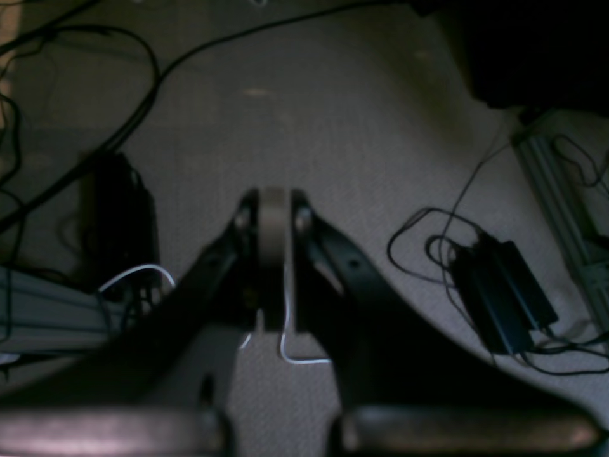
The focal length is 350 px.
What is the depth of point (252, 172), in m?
0.810
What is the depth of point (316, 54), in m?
0.937
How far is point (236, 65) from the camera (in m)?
0.891
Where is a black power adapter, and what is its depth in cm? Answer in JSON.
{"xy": [507, 305], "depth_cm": 78.4}
